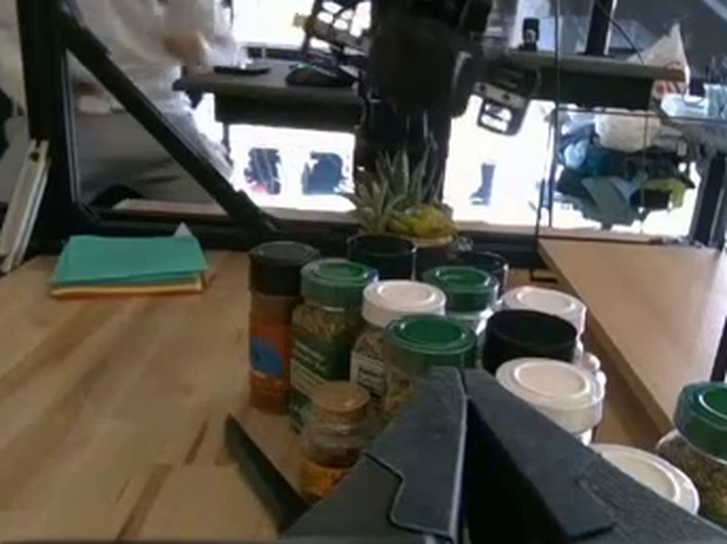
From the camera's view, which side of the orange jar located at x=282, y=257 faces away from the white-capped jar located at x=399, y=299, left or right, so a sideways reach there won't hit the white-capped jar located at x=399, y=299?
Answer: Left.
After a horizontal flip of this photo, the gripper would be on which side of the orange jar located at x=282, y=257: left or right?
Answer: Left.
